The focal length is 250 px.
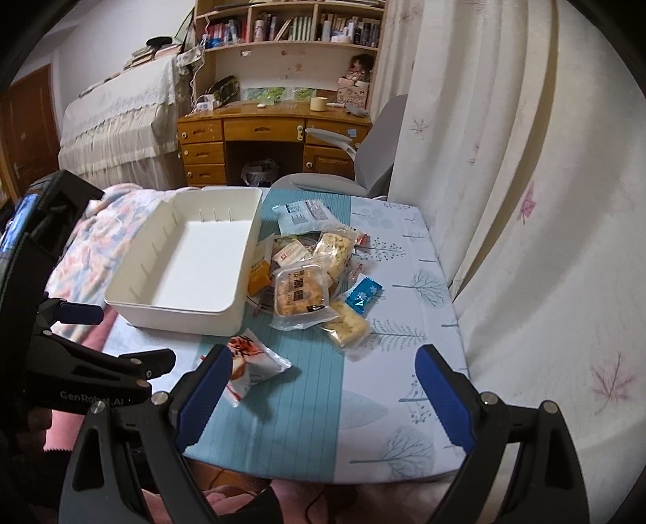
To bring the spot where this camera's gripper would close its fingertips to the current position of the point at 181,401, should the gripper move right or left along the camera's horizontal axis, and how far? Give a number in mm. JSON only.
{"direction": "left", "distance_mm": 53}

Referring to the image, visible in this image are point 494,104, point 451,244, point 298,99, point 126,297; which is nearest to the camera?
point 494,104

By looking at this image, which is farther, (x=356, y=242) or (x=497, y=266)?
(x=356, y=242)

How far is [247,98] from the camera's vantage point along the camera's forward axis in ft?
4.684

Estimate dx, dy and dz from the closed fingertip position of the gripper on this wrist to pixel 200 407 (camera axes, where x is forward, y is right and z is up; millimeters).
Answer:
(-50, -50, -15)

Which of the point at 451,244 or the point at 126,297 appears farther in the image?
the point at 451,244

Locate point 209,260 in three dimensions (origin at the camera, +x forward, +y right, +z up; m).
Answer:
(0.471, -0.236, 0.036)

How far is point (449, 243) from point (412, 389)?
315 mm

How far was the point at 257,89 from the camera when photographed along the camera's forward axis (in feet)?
4.516

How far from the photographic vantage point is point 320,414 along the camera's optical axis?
309 mm

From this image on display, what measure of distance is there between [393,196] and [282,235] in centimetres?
40.7

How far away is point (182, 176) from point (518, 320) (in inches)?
74.81

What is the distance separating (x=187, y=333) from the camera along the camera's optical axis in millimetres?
364

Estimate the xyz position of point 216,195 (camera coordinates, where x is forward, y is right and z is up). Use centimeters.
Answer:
(50.4, -24.6, 18.9)

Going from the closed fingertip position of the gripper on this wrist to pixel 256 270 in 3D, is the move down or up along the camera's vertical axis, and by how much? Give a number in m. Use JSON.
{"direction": "up", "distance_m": 0.050}

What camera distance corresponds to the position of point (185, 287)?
1.379ft

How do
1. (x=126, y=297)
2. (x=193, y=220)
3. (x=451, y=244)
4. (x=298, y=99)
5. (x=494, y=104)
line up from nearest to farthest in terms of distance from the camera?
(x=494, y=104) < (x=126, y=297) < (x=451, y=244) < (x=193, y=220) < (x=298, y=99)

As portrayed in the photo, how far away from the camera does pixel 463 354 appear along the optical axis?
385 mm

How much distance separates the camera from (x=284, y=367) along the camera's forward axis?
34.0 centimetres

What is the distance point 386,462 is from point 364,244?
17.19 inches

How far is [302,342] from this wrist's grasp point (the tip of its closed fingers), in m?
0.263

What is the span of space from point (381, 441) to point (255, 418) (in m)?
0.181

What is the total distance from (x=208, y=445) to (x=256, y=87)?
200.2 centimetres

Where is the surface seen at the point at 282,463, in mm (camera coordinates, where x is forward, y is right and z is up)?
(257, -55, -246)

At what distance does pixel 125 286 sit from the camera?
34.0cm

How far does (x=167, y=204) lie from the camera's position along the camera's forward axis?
18.85 inches

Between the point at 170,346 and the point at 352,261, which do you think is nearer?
the point at 170,346
